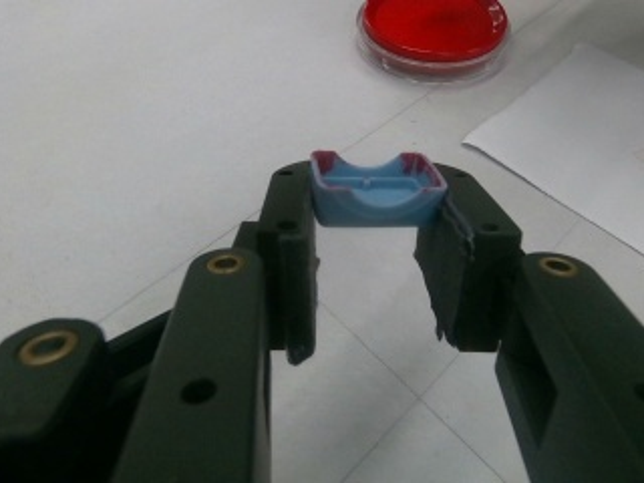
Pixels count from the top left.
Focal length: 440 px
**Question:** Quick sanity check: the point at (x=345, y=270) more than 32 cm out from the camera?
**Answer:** No

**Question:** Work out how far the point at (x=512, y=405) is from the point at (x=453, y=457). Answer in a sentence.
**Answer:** The 3D distance between the point at (x=512, y=405) and the point at (x=453, y=457) comes to 5.8 cm.

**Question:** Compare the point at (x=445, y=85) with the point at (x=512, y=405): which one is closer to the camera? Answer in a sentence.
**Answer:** Weighing the point at (x=445, y=85) against the point at (x=512, y=405) for camera distance, the nearer is the point at (x=512, y=405).

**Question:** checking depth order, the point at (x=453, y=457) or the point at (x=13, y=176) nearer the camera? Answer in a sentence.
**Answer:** Out of the point at (x=453, y=457) and the point at (x=13, y=176), closest to the camera is the point at (x=453, y=457).

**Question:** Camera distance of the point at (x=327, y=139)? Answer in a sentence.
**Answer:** Relative to the camera, the point at (x=327, y=139) sits at a depth of 19.8 cm.

